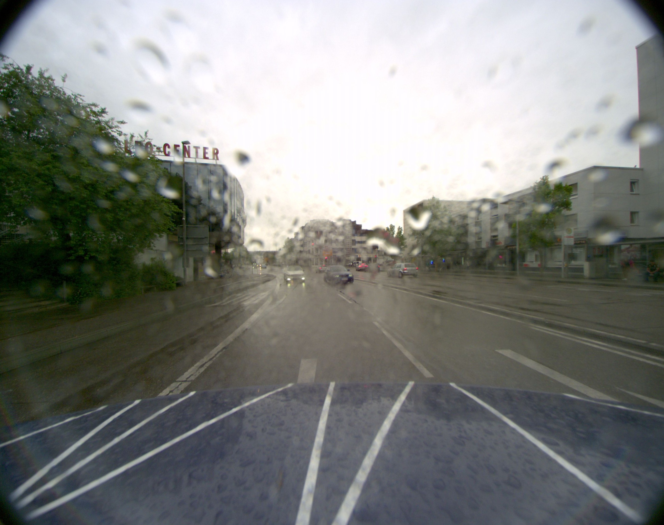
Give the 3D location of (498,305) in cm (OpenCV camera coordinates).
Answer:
(599, 145, 848)

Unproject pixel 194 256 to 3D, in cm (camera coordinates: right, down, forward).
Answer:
(-1238, -73, 2074)

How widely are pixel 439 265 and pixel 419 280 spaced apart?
24.4 m

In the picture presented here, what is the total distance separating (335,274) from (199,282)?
14.0 meters

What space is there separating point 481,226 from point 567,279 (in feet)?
55.7

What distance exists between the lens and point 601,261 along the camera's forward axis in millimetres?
16360

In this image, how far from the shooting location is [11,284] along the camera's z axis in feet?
30.7

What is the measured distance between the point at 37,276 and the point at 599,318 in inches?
760

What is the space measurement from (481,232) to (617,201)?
13054 millimetres

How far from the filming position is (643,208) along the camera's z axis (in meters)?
20.2

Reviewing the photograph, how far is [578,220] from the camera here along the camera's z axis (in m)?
20.8

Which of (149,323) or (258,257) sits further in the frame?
(258,257)

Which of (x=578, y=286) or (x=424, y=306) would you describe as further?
(x=578, y=286)

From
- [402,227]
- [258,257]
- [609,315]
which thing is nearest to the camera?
[609,315]

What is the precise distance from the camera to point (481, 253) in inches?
1349

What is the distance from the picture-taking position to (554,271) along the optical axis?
2283 centimetres

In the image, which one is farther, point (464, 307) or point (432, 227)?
point (432, 227)

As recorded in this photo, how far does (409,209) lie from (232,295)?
169ft

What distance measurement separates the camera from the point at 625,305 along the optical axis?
7.85 meters

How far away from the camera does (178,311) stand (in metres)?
8.60

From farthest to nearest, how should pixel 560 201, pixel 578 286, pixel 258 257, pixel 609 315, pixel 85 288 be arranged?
1. pixel 258 257
2. pixel 560 201
3. pixel 578 286
4. pixel 85 288
5. pixel 609 315

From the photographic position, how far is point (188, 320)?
770cm

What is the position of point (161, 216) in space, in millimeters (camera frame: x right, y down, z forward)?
(-8563, -2401, 11634)
